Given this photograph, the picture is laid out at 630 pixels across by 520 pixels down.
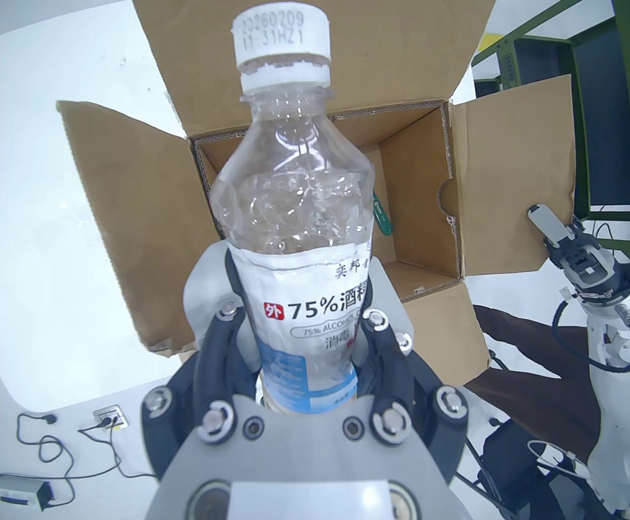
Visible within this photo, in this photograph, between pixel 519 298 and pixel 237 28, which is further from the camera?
pixel 519 298

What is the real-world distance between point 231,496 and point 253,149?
9.2 cm

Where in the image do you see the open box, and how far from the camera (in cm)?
[423, 162], 31.9 cm

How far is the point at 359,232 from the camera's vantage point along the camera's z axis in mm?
86

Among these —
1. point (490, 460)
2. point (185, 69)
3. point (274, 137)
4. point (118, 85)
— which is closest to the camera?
point (274, 137)

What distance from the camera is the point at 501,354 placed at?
145.2cm

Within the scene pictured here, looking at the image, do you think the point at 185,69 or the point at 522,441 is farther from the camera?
the point at 522,441

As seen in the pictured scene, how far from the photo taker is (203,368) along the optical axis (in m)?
0.072

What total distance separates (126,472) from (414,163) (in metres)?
1.656

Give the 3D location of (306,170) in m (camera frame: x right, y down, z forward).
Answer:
(0.000, -0.030, 0.076)

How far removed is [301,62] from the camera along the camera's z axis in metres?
0.071

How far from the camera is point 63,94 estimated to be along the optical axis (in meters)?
0.266

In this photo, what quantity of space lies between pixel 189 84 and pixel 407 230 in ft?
1.118

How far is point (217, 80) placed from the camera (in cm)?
18.0

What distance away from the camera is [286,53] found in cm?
6.9

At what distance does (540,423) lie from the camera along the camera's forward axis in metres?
0.625

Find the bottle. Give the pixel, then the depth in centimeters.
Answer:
(295, 211), 7.7 centimeters

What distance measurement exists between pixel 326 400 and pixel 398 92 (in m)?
0.274

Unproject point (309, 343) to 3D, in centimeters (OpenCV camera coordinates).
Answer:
(0.1, 3.3, 9.7)
